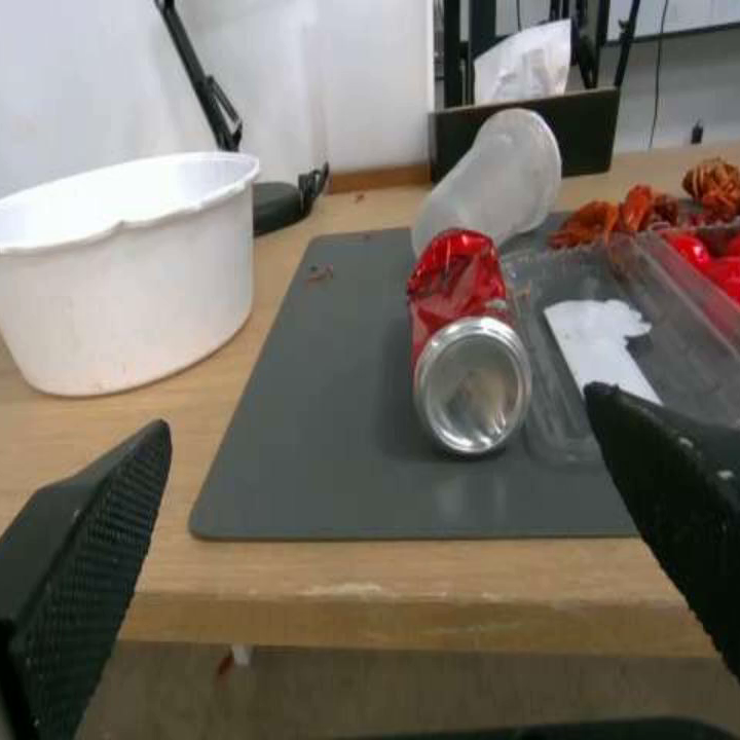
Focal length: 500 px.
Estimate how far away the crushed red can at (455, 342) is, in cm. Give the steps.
True span: about 5.0 cm
Endpoints: (412, 345), (520, 339)
Span in the image = sqrt((520 - 412)^2 + (345 - 339)^2) = 108 px
Distance = focal length * true span / span in the image = 500 * 5.0 / 108 = 23.1 cm
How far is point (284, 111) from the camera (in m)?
0.78
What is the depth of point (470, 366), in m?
0.23
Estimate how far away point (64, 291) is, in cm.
31.2
